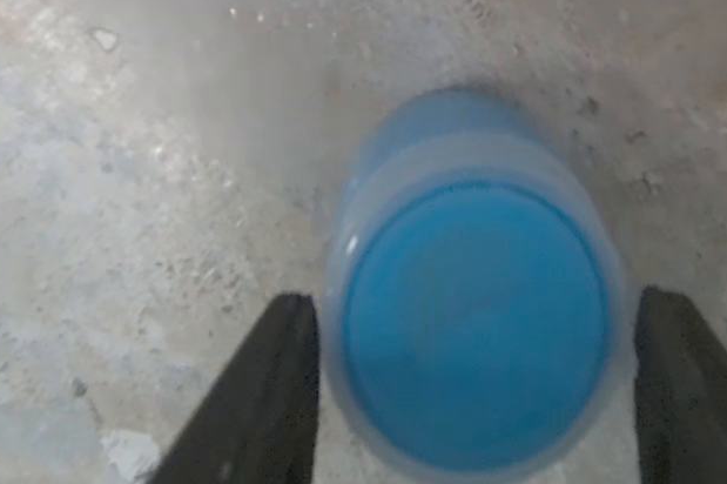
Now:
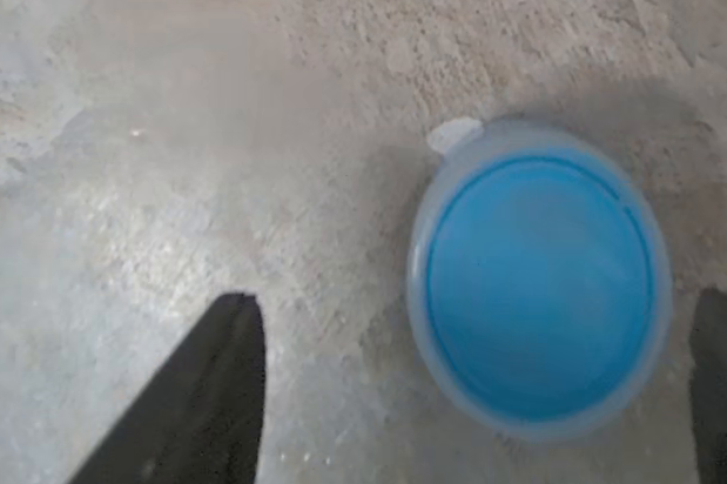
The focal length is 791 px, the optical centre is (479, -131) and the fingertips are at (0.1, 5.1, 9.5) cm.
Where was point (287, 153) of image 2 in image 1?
out of view
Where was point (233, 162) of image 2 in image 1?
out of view
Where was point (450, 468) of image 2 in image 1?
[416, 30]
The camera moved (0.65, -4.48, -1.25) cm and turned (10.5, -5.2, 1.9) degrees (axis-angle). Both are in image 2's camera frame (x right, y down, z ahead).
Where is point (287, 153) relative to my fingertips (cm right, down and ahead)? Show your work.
Match in image 1: out of view, so can't triangulate
Depth ≈ 13.4 cm
Right of the camera ≈ -3.2 cm
Down from the camera ≈ 4.5 cm
From the fingertips = (right, down, depth) − fingertips = (-3.2, 4.5, 13.4) − (0.1, 5.1, 9.5) = (-3.3, -0.6, 3.9) cm
Is that point where the fingertips would close? no
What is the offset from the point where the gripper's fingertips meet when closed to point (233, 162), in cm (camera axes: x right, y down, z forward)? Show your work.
Match in image 1: out of view, so can't triangulate
Depth ≈ 13.4 cm
Right of the camera ≈ -4.2 cm
Down from the camera ≈ 4.6 cm
From the fingertips = (right, down, depth) − fingertips = (-4.2, 4.6, 13.4) − (0.1, 5.1, 9.5) = (-4.3, -0.5, 3.9) cm
Is that point where the fingertips would close? no
